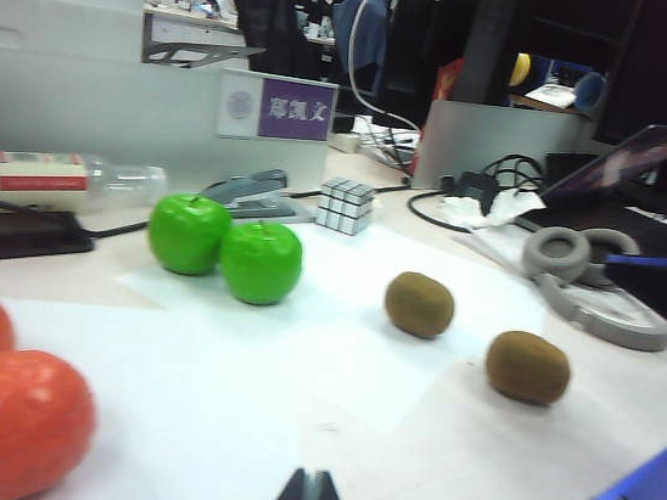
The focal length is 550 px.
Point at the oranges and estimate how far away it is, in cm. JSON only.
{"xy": [21, 422], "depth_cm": 26.5}
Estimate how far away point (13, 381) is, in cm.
27.5
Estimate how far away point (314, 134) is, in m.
0.827
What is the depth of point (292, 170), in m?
0.836
